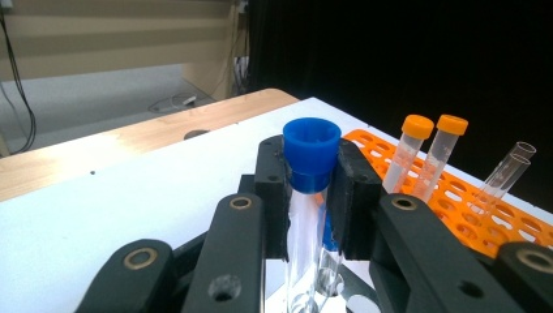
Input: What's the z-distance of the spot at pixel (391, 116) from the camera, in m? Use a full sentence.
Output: The distance between the lens and the spot at pixel (391, 116) is 1.097 metres.
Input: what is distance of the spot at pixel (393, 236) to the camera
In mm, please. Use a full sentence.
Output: The spot at pixel (393, 236) lies at roughly 64 millimetres from the camera.
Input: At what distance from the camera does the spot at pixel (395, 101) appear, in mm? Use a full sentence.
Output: From the viewpoint of this photo, the spot at pixel (395, 101) is 1071 millimetres away.
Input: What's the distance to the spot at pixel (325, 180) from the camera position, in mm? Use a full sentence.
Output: From the viewpoint of this photo, the spot at pixel (325, 180) is 95 millimetres away.
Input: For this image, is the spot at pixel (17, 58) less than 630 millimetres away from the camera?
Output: no
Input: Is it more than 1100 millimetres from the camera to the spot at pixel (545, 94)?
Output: no
